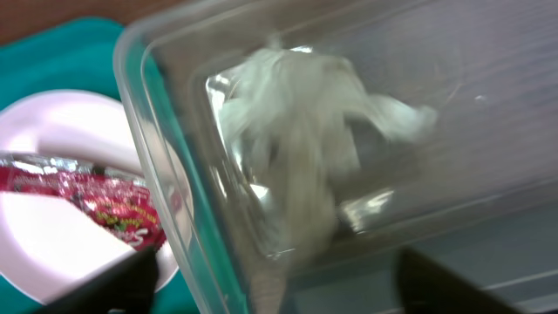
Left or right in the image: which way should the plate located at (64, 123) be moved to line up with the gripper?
Right.
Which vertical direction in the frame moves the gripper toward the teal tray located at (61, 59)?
Up.
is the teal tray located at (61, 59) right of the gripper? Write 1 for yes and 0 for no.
0
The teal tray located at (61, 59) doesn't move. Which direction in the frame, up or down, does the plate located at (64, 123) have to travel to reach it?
Up.
